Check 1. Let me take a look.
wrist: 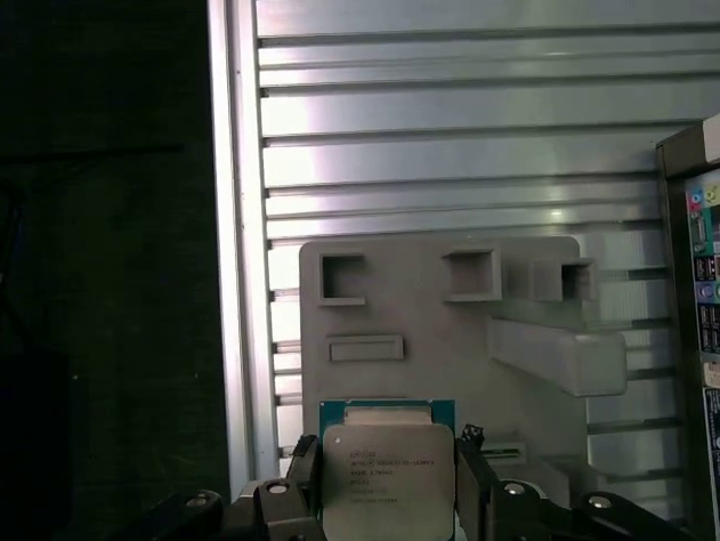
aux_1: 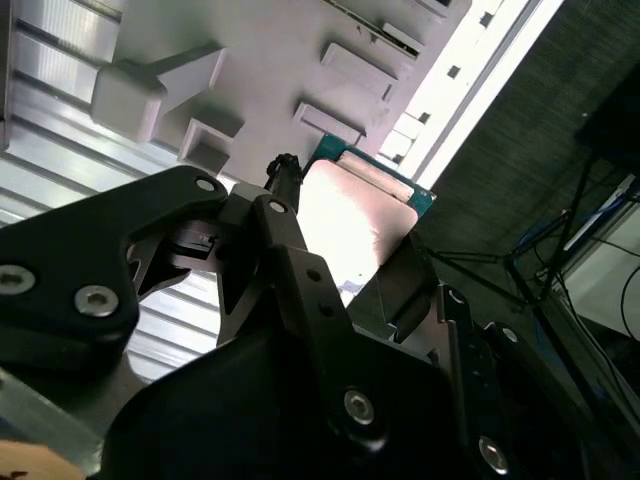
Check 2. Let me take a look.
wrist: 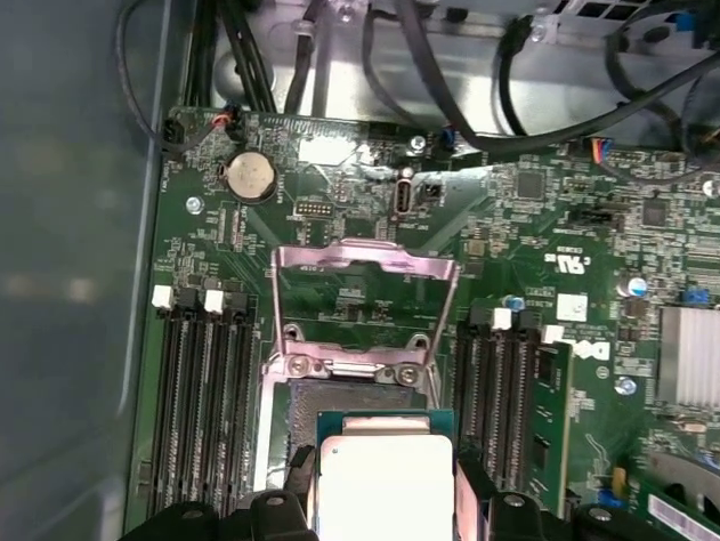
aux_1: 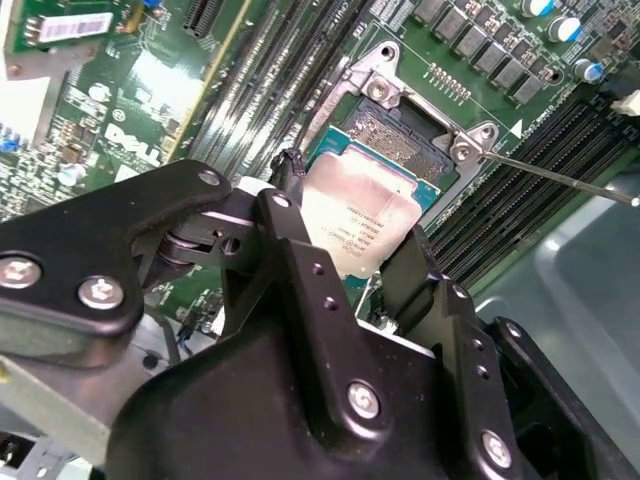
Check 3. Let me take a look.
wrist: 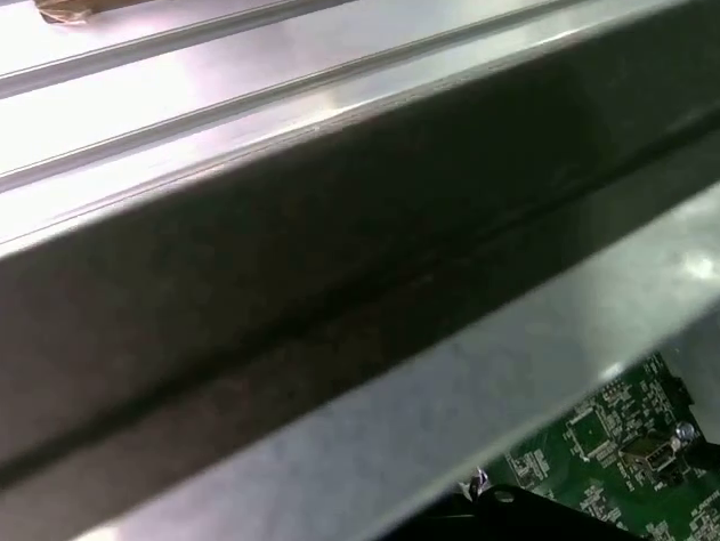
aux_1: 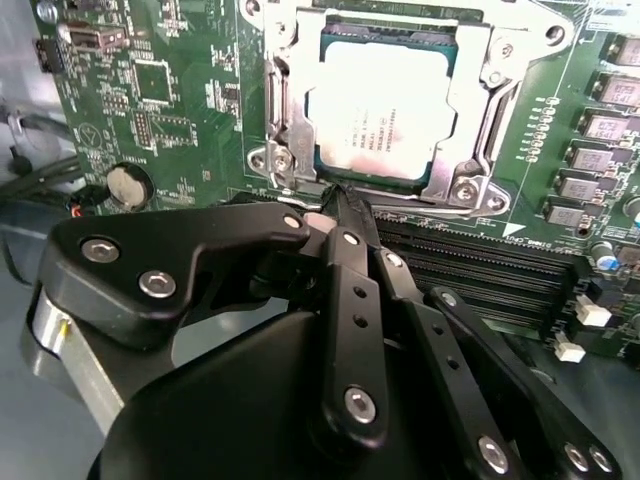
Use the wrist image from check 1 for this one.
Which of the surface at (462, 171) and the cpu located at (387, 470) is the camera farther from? The surface at (462, 171).
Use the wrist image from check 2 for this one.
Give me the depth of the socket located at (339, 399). 0.191m.
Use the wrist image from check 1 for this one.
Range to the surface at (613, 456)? 0.352m.
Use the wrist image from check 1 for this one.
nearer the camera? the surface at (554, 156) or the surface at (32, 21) The surface at (554, 156).
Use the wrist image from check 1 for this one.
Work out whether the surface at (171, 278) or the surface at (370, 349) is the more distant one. The surface at (171, 278).
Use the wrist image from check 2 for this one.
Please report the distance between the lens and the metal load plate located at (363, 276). 0.198m.
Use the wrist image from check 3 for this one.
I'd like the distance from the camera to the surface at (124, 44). 0.193m.
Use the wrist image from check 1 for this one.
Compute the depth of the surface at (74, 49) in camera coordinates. 1.181m.
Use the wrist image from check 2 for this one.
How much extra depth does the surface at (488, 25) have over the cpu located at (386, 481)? 0.078m.
